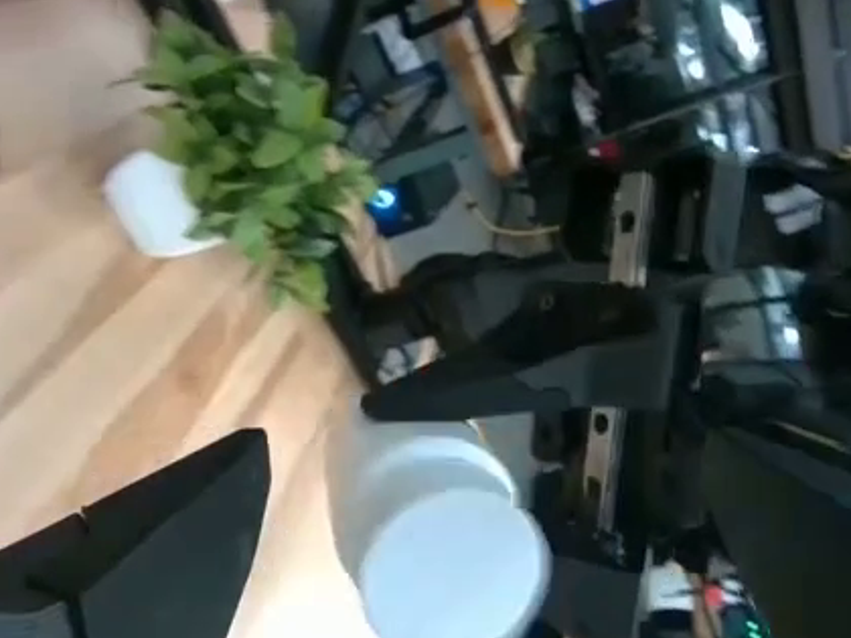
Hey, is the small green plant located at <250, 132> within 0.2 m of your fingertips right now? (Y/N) N
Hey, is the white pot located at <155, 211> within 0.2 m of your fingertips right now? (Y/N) N
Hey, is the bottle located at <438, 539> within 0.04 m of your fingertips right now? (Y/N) Y
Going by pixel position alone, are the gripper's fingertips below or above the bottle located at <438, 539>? above
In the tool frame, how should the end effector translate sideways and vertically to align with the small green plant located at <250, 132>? 0.109 m left, then 0.042 m up
